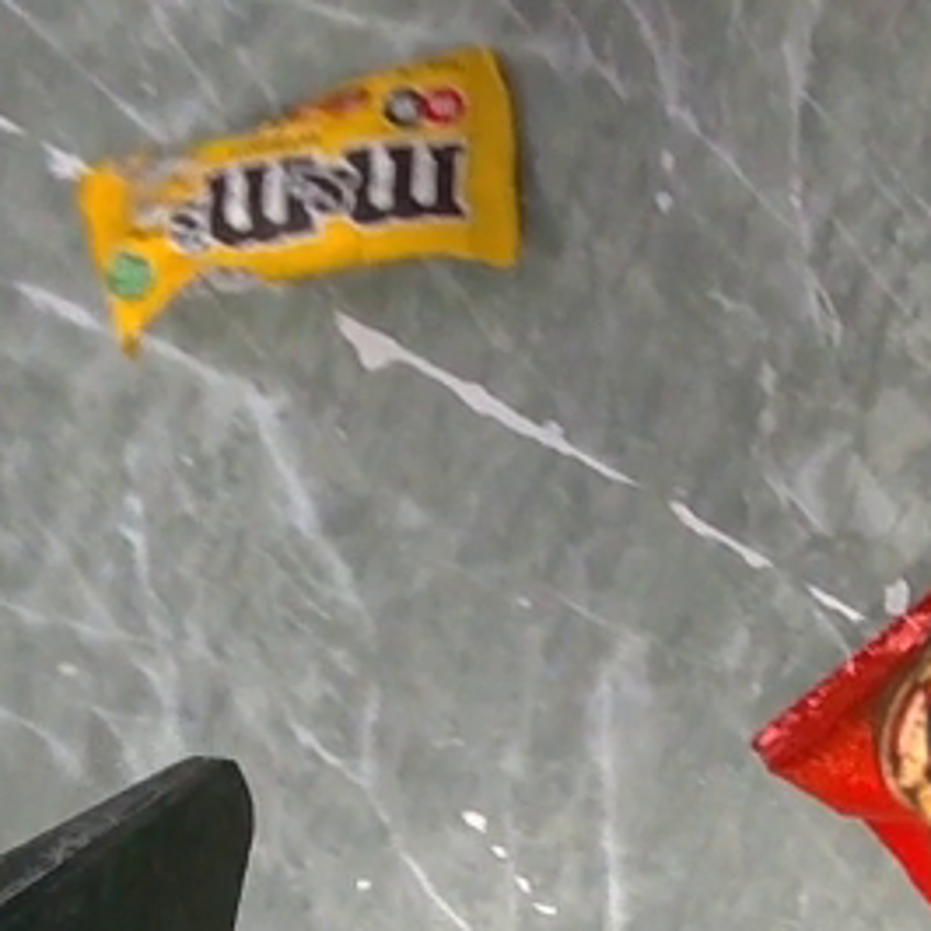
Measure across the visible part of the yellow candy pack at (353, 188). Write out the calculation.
Actual span ≈ 12.3 cm
Edges: (93, 249), (512, 151)
Span in the image = √((512 − 93)² + (249 − 151)²) = 430 px
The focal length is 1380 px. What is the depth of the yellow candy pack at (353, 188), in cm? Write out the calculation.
Depth = focal length × actual span / span in the image = 1380 × 12.3 / 430 = 39.5 cm
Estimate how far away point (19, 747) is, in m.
0.419
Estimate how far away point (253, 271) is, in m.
0.370
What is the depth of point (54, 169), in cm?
41.7
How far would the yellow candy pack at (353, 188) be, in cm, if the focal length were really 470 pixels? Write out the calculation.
Depth = focal length × actual span / span in the image = 470 × 12.3 / 430 = 13.4 cm
